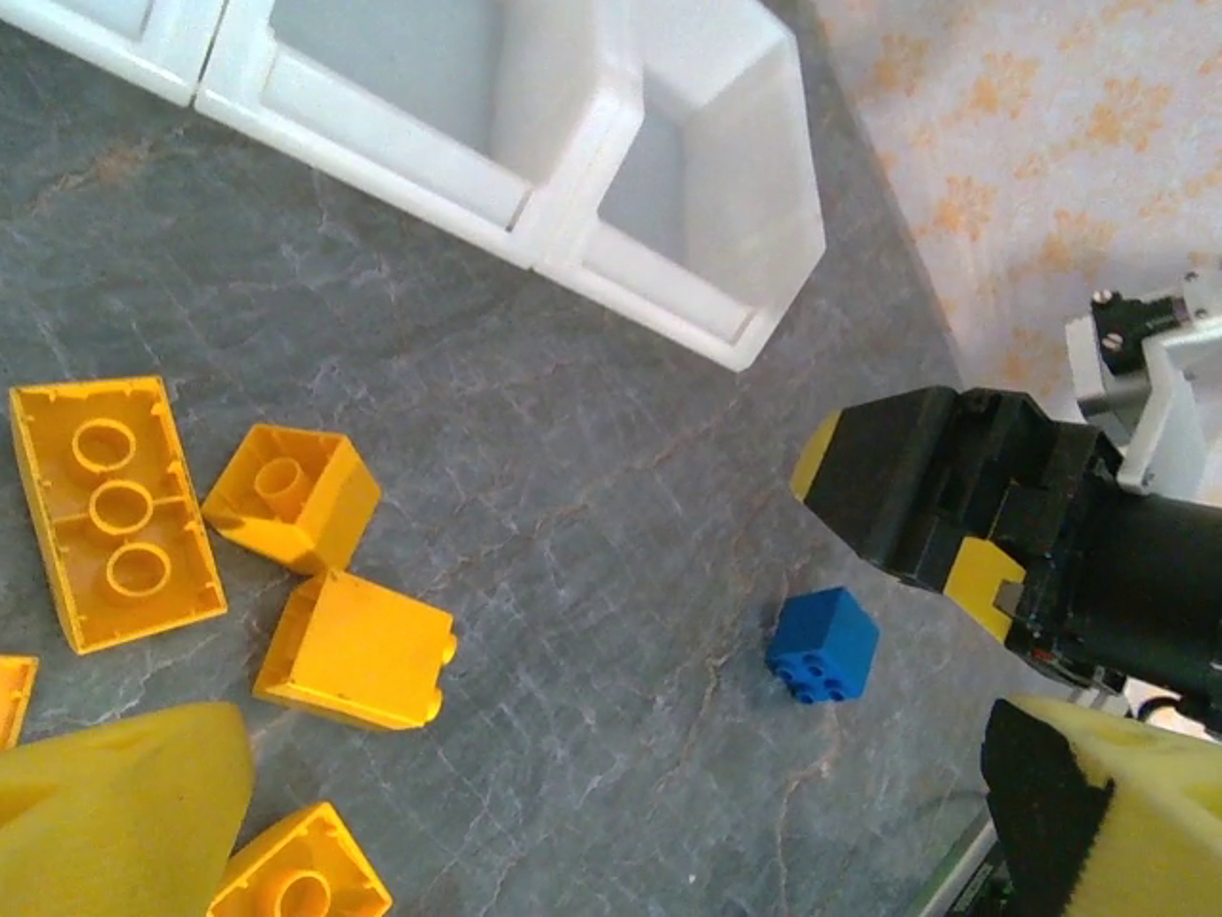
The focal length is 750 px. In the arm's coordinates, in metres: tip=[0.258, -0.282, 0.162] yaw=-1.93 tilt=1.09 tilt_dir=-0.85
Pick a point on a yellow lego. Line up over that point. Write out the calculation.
Yellow lego: pixel (128, 562)
Where the gripper would land: (242, 781)
Error right in the picture ≈ -0.042 m
Error up in the picture ≈ 0.045 m
Picture right, in the arm's axes = (cos(yaw), sin(yaw)) = (cos(-1.93), sin(-1.93)) = (-0.352, -0.936)
Picture up, in the arm's axes = (-sin(yaw), cos(yaw)) = (0.936, -0.352)
Move = error right × picture right + error up × picture up = -0.042 × (-0.352, -0.936) + 0.045 × (0.936, -0.352) = (0.057, 0.023) m
Target = tip + move = (0.258, -0.282) + (0.057, 0.023) = (0.315, -0.259) m
Distance to move = √(0.057² + 0.023²) = 0.061 m
Lined up before the move (within 0.02 m)? 0.061 ≥ 0.02, so no
